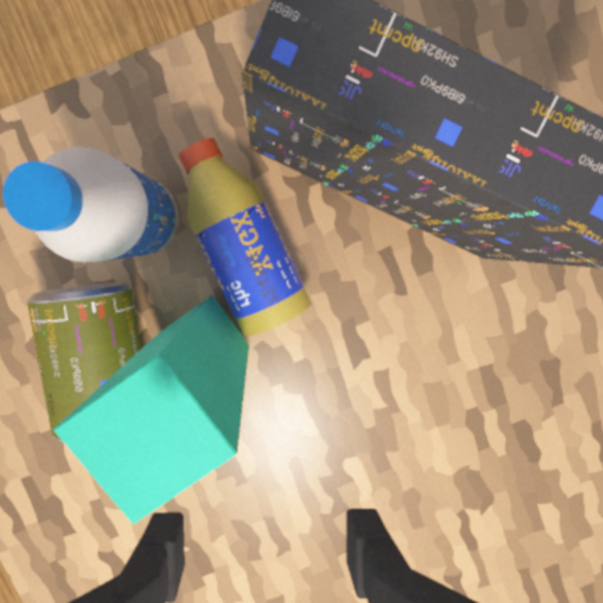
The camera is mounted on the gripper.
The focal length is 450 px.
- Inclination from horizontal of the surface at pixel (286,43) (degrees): 0
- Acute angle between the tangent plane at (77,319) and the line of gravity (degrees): 76
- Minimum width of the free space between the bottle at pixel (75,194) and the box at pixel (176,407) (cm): 5.4
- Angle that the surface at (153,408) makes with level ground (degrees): 0
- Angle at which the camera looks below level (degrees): 81
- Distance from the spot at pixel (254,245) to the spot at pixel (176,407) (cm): 15.8
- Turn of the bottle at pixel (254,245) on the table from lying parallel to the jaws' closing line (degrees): 66
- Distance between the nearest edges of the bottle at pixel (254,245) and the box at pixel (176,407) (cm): 0.6
